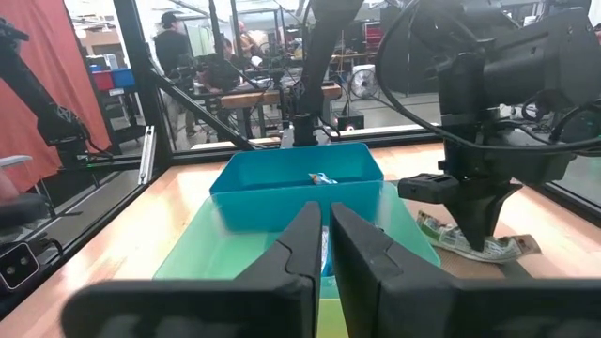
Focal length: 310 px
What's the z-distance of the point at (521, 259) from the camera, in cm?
About 34.1 cm.
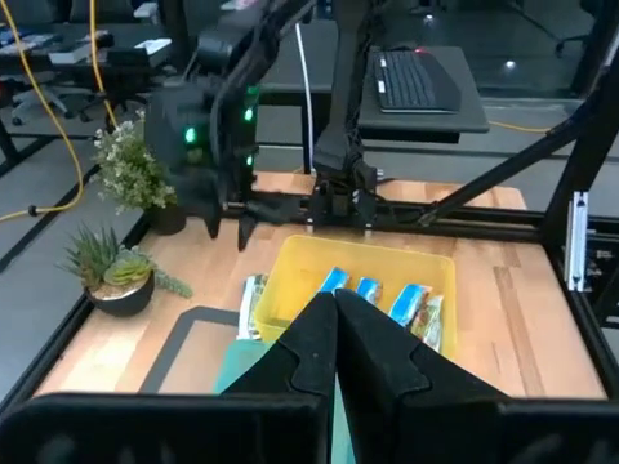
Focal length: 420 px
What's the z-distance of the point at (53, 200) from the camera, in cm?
About 255.7 cm.
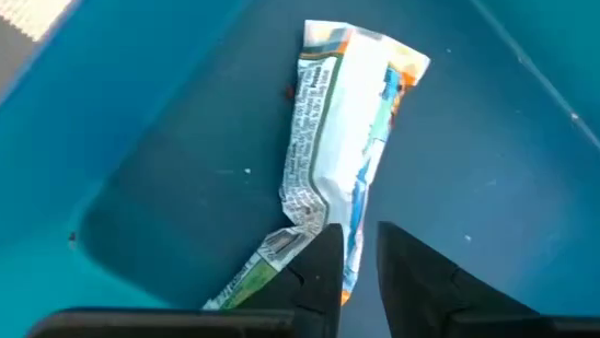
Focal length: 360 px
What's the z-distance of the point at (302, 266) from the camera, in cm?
About 7.4 cm.
